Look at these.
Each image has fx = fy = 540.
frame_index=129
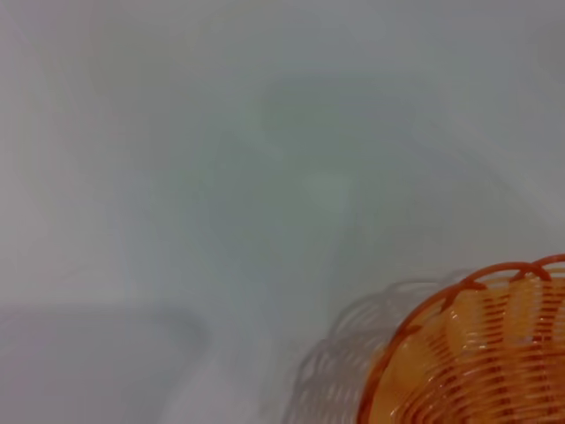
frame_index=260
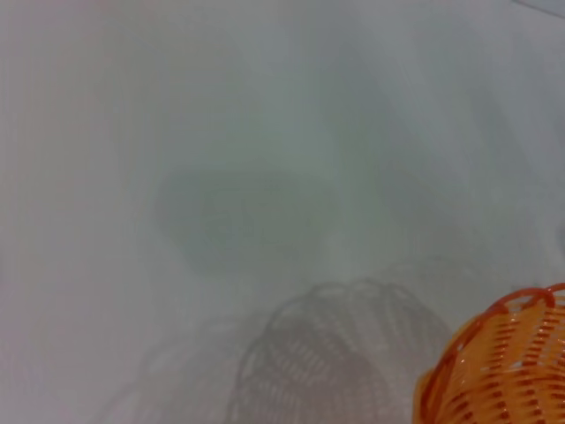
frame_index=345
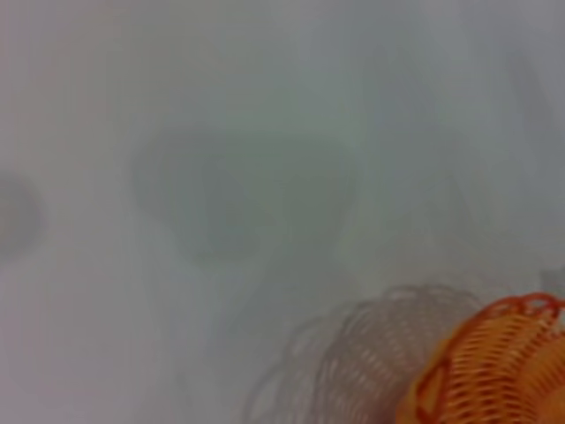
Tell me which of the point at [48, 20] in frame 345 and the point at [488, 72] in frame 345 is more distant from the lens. Looks like the point at [488, 72] in frame 345.
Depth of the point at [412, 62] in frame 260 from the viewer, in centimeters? Roughly 46.5 cm from the viewpoint.
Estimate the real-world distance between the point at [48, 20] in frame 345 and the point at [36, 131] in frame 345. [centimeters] Close to 4.4 cm.
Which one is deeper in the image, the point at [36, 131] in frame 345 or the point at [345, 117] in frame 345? I'd go with the point at [345, 117] in frame 345.
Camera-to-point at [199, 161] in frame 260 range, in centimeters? 28.0 cm from the camera.
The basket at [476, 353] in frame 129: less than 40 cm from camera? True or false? true
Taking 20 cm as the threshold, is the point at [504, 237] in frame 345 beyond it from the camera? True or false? true
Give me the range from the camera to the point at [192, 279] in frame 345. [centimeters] Its depth is about 19.5 cm.
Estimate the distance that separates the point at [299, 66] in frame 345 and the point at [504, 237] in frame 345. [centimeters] About 18.4 cm, straight-line.
